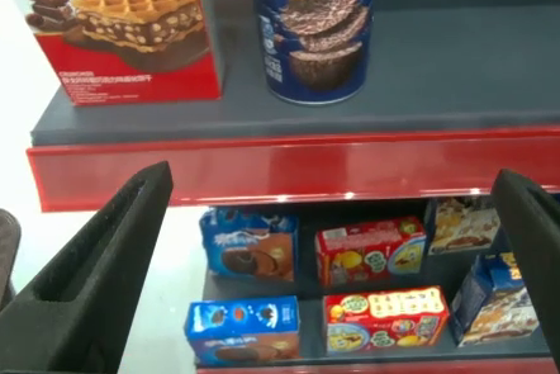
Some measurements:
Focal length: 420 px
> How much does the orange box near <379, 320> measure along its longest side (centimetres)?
about 14 centimetres
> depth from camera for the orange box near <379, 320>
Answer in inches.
about 18 inches
